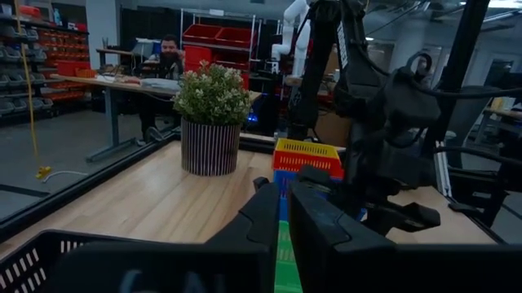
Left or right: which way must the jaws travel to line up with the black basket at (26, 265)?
left
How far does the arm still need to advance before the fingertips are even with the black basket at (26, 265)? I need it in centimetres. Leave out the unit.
11.4
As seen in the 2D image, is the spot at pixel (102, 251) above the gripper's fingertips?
no
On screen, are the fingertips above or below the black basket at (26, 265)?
above
